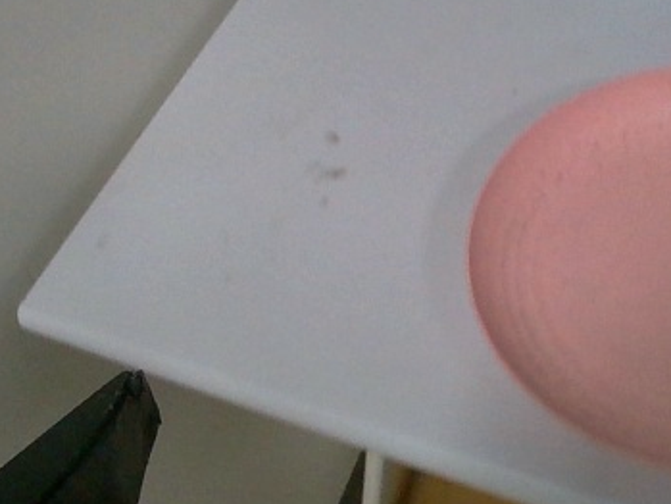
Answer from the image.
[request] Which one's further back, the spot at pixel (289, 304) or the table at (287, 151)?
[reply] The table at (287, 151).
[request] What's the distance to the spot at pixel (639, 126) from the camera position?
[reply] ~42.1cm.
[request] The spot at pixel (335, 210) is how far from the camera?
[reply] ~47.0cm.
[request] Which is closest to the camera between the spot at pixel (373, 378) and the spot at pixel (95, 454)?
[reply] The spot at pixel (95, 454).
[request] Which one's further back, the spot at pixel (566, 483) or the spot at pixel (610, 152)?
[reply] The spot at pixel (610, 152).
